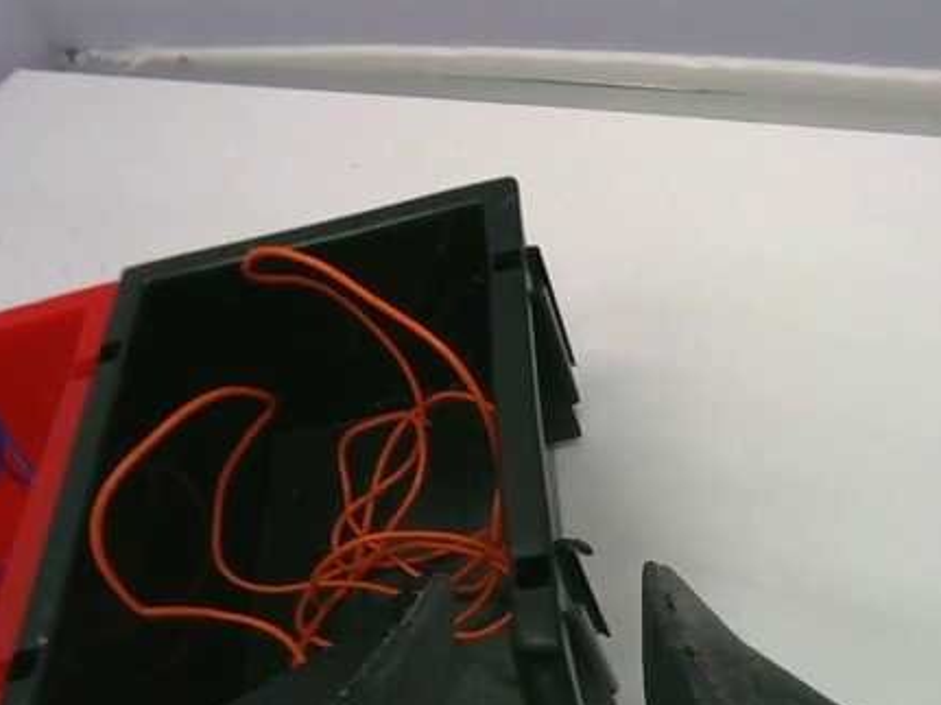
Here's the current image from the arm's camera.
How far ahead of the fingertips, along the approach axis, is the adjoining black plastic bin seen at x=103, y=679?
Along where the gripper points, the separation between its tips and the adjoining black plastic bin is 0.008 metres.

What lateral offset separates the adjoining black plastic bin from the gripper's fingertips?
The lateral move that lines the hand up with the adjoining black plastic bin is 0.101 metres to the left.

